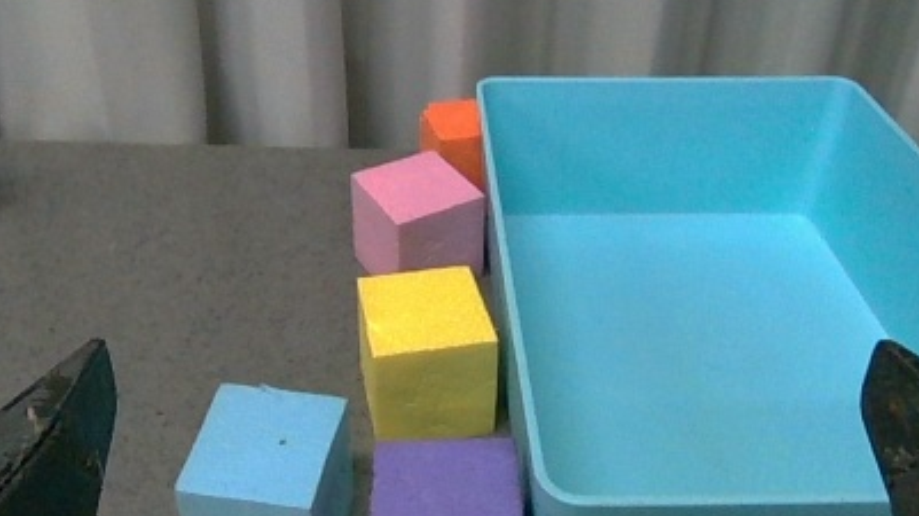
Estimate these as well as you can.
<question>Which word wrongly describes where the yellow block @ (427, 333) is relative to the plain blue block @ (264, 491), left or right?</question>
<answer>Left.</answer>
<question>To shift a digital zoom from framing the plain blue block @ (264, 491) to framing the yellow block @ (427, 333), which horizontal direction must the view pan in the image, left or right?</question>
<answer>Right.</answer>
